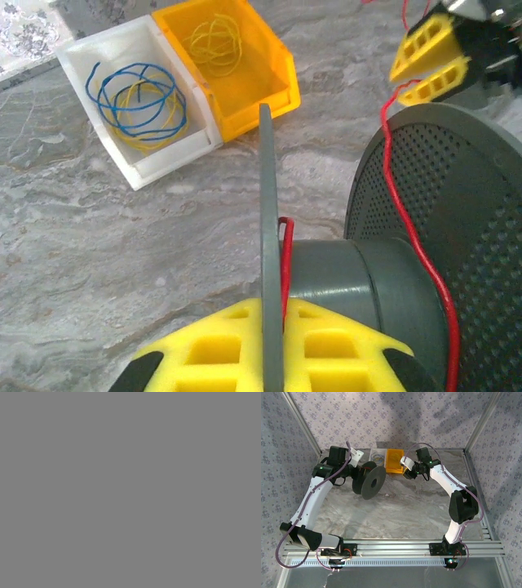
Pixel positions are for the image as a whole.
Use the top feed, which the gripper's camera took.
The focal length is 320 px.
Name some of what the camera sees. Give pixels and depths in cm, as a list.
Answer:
- black plastic spool (440,188): 11.1 cm

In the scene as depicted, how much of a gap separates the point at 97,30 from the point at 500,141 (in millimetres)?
542

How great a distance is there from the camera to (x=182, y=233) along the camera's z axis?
386 millimetres

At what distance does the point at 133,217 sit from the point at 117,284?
7.9 centimetres

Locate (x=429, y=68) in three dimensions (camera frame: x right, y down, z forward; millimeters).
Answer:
(144, -112, 278)

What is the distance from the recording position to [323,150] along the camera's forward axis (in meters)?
0.444

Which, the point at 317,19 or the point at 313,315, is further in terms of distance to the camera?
the point at 317,19

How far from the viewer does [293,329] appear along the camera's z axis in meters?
0.072

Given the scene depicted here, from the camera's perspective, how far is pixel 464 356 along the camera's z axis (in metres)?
0.099

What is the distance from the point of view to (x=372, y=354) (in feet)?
0.203

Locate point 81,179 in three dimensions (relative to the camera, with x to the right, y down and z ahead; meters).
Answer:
(-0.230, -0.022, 0.397)

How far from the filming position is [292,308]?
83 mm

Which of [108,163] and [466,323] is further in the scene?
[108,163]

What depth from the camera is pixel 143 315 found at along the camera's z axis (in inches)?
13.80

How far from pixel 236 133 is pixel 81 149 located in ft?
0.668

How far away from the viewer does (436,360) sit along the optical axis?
104 mm

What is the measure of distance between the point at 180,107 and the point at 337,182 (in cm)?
22.8

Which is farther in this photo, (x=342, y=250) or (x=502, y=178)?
(x=342, y=250)
